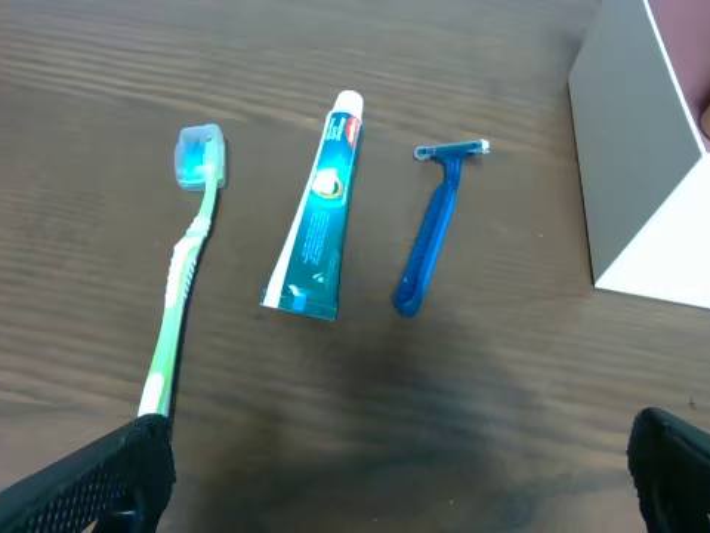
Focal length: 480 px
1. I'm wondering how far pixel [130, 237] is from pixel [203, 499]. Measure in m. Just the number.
0.130
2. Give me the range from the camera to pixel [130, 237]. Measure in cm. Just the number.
24.4
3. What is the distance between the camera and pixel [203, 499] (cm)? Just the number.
18.0
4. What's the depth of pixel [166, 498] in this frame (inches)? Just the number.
4.0
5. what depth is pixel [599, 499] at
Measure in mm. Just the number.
185
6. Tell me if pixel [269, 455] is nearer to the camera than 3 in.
No
